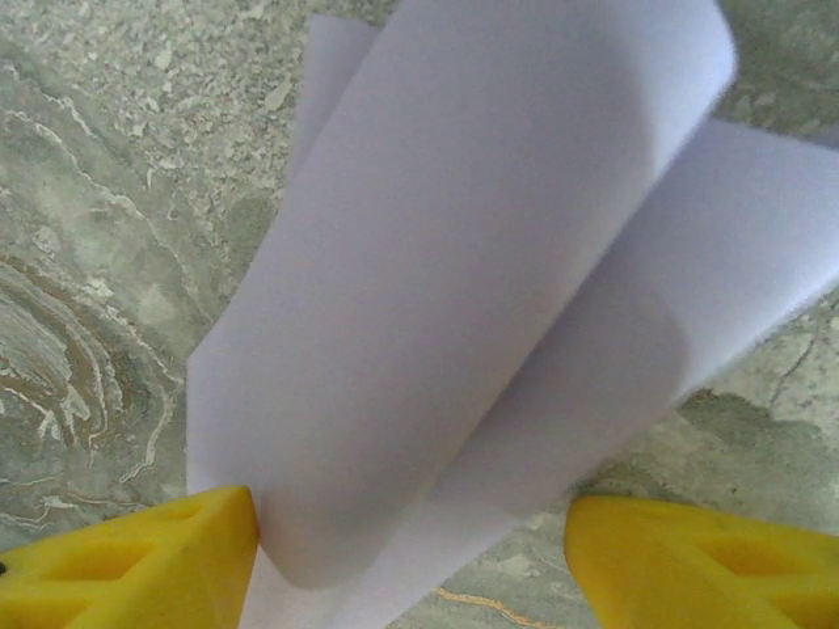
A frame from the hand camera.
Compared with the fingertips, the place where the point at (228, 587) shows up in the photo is lower.
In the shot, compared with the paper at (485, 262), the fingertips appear lower.
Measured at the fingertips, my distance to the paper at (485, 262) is 0.05 metres.
